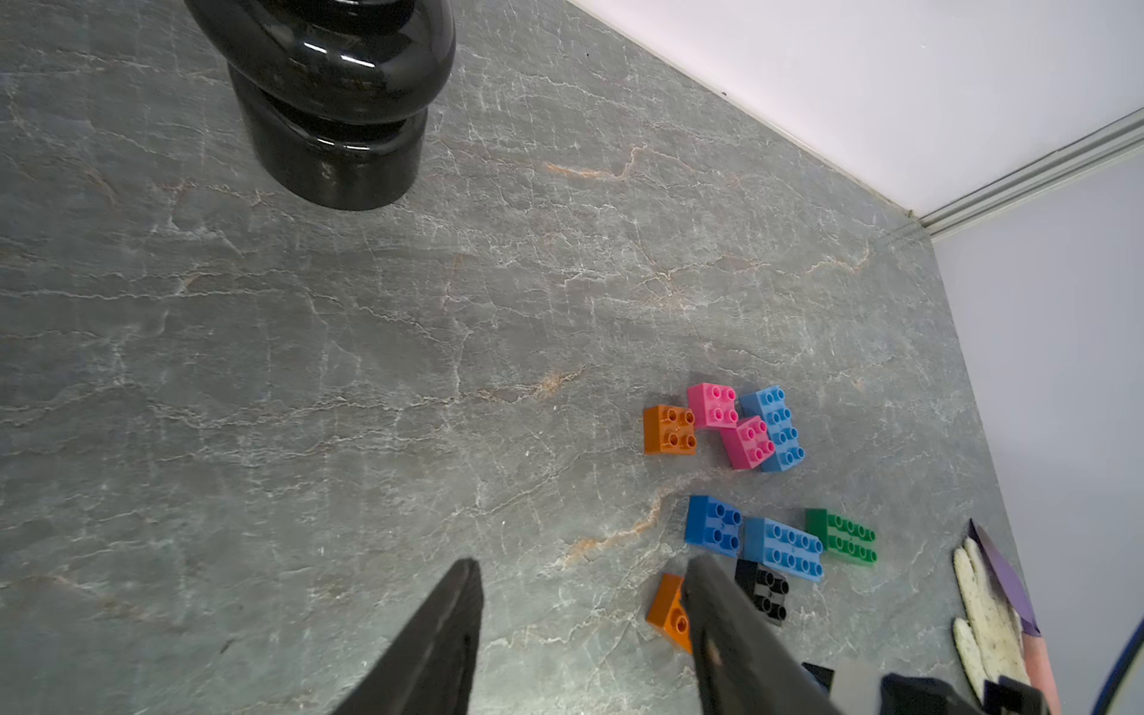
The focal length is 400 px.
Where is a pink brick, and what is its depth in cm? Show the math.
Position in the image: (709, 398)
Opposite edges: (711, 384), (713, 428)
Apparent size = √((713 - 711)² + (428 - 384)²) = 44 px
Physical size ≈ 3.2 cm
Depth = focal length × physical size / apparent size = 400 × 3.2 / 44 = 29.1 cm
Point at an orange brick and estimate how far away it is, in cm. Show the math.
Position in the image: (669, 423)
Opposite edges: (644, 429), (694, 429)
Apparent size = 694 - 644 = 50 px
Physical size ≈ 3.7 cm
Depth = focal length × physical size / apparent size = 400 × 3.7 / 50 = 29.6 cm
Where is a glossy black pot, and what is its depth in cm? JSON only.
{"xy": [339, 68], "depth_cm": 16.6}
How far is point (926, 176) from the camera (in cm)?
63.4
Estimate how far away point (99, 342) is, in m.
0.178
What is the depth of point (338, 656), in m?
0.188
